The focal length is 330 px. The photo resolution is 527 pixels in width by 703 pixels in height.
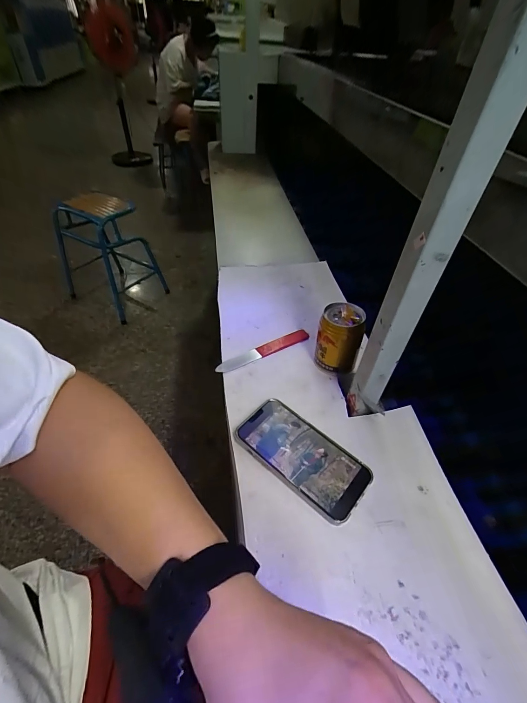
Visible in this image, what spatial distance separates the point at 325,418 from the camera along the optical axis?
0.449 metres

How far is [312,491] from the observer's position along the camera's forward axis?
14.53 inches

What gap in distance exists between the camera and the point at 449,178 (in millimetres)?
243

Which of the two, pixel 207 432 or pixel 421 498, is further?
pixel 207 432

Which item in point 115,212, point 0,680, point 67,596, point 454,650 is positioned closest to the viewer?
point 0,680

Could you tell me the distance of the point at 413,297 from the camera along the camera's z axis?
0.316m

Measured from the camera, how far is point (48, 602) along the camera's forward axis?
36.0 centimetres

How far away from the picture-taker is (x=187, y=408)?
1294 mm

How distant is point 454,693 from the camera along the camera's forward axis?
10.64 inches

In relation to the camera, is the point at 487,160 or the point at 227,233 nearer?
the point at 487,160

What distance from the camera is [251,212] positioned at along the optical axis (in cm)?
127.0

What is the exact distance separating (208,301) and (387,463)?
1.330m

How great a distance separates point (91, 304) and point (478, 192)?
184.9 centimetres

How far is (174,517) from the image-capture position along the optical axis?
0.708ft

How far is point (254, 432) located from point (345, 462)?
115 millimetres

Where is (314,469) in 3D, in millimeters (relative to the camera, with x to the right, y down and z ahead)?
(59, 139, 387)

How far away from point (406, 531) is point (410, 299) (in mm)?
247

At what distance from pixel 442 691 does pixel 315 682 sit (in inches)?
8.49

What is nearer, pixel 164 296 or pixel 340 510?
pixel 340 510

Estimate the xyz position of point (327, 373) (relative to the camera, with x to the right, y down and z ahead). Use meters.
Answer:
(0.096, 0.033, 0.497)

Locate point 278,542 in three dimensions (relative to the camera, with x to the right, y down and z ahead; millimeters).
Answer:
(15, 197, 340)

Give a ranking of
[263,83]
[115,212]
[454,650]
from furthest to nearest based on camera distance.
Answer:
[115,212] > [263,83] > [454,650]

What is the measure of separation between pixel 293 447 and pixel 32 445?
267mm
